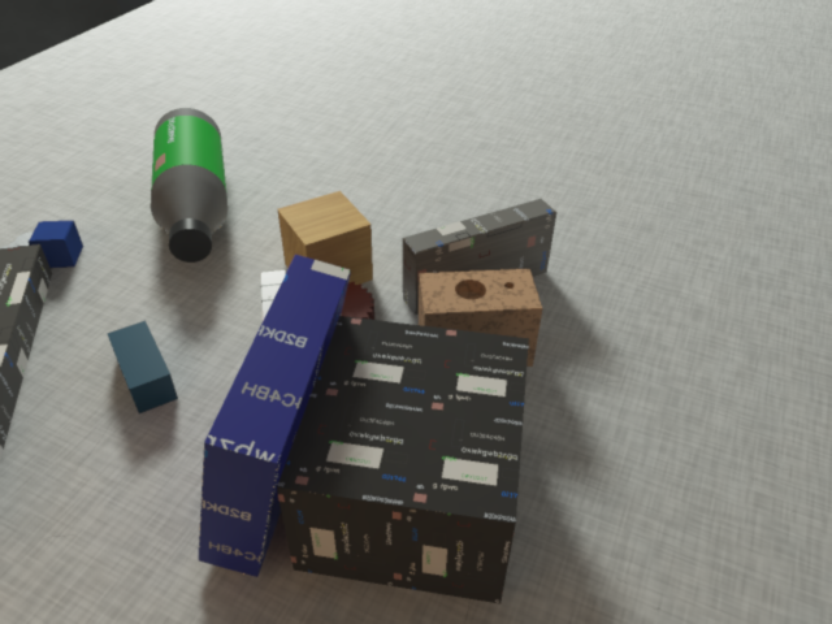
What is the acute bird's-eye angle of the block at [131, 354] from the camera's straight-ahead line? Approximately 31 deg.
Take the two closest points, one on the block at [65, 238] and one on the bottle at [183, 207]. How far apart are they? Approximately 0.057 m.
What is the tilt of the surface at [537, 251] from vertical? Approximately 0 deg.
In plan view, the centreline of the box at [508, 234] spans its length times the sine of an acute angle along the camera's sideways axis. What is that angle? Approximately 63 deg.
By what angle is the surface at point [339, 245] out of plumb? Approximately 0 deg.
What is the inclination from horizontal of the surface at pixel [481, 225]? Approximately 1 deg.
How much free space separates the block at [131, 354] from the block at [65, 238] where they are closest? Approximately 0.113 m.
